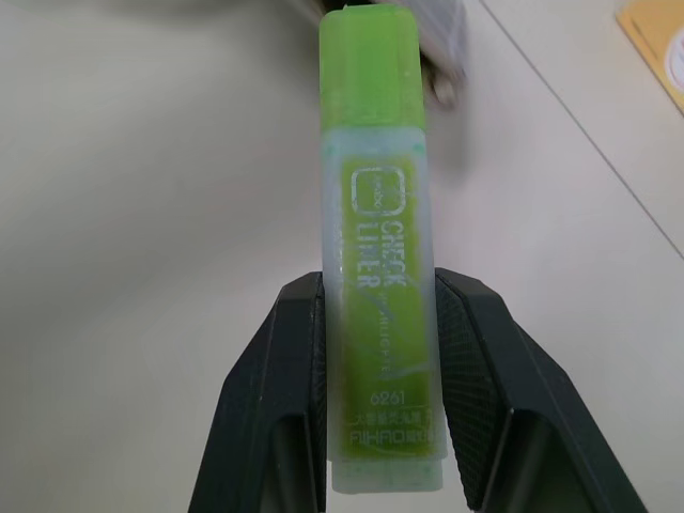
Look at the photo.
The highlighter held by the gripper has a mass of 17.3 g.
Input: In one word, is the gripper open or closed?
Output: Closed
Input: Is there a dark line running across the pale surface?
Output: Yes, a thin dark line runs diagonally across the pale surface.
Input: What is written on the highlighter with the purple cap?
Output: The highlighter's cap is lime green, not purple, and its label includes the words "CHECK LINER".
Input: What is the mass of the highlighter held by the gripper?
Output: 17.3 g
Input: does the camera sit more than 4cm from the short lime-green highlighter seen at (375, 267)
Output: Yes
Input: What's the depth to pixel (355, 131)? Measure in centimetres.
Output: 9.1
